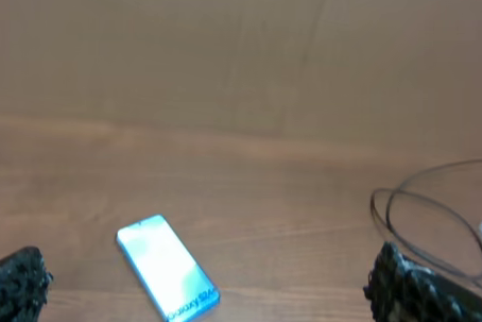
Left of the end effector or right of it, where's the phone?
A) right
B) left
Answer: B) left
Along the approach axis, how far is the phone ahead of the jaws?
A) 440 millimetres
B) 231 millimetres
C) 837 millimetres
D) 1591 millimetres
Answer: B) 231 millimetres
